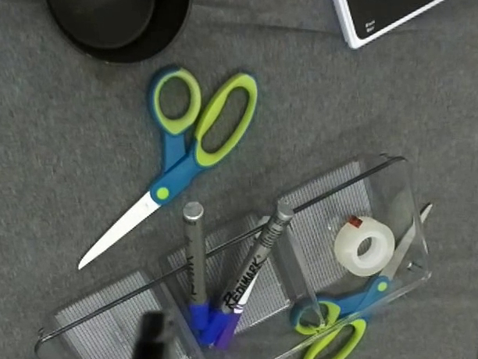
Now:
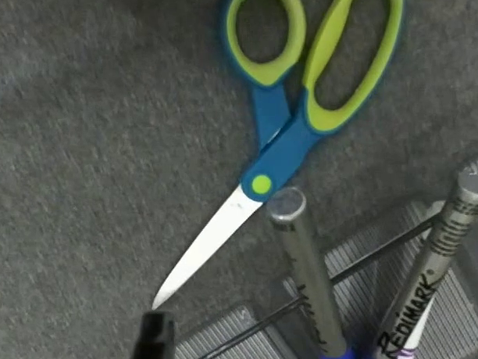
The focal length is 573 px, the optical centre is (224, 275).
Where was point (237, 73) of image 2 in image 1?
[156, 123]
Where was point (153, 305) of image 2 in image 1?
[79, 266]
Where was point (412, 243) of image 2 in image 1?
[248, 240]
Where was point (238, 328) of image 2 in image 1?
[134, 286]
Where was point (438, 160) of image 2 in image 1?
[267, 191]
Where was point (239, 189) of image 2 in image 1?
[147, 195]
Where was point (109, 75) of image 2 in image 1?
[74, 111]
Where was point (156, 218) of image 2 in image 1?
[90, 206]
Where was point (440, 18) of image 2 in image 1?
[275, 110]
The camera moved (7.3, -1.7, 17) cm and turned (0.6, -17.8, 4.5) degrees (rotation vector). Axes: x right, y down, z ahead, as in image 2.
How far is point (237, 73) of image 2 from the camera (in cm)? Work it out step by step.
In image 1: (156, 123)
Lens distortion: small
Without the rotation = (156, 123) rotated by (-0.6, 17.8, -4.5) degrees = (324, 127)
Disparity in x = 324 - 237 = 87 px
Pixels from centre = 324 - 224 = 100 px
Depth = (focal length · move right - pixels from centre · move ahead) / disparity = (573 · 7.3 - 100 · 17) / 87 = (4182.9 - 1700) / 87 = 2482.9 / 87 = 28.5 cm
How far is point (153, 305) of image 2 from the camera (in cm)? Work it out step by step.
In image 1: (79, 266)
Lens distortion: small
Without the rotation = (79, 266) rotated by (-0.6, 17.8, -4.5) degrees = (260, 276)
Disparity in x = 260 - 153 = 107 px
Pixels from centre = 260 - 224 = 36 px
Depth = (focal length · move right - pixels from centre · move ahead) / disparity = (573 · 7.3 - 36 · 17) / 107 = (4182.9 - 612) / 107 = 3570.9 / 107 = 33.4 cm
